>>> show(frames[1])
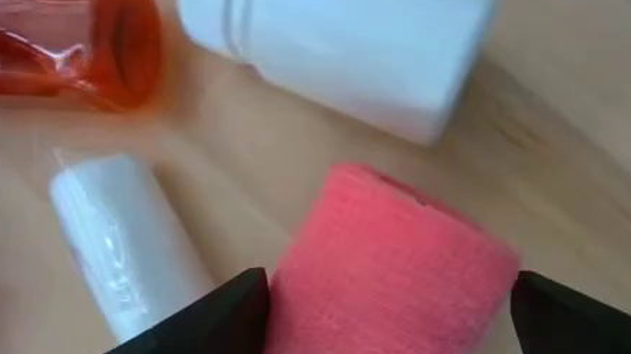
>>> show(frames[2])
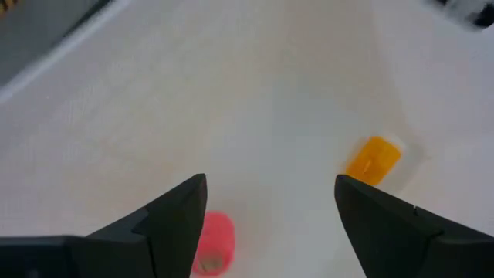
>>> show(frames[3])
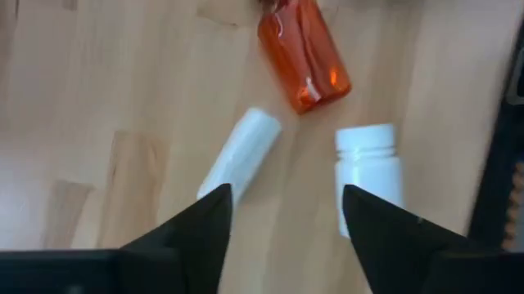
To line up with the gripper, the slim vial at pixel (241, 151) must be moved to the right in this image.
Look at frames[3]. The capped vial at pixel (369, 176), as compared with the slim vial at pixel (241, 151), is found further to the right in the image.
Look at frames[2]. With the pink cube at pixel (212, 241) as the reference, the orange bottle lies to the right in the picture.
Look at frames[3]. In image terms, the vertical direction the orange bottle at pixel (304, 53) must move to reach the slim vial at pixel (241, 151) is down.
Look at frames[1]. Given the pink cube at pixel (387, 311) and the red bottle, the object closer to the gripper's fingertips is the pink cube.
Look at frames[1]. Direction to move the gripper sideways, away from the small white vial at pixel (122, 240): right.
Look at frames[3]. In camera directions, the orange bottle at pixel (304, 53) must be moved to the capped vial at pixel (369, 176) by 2 in right, 4 in down and 0 in back.
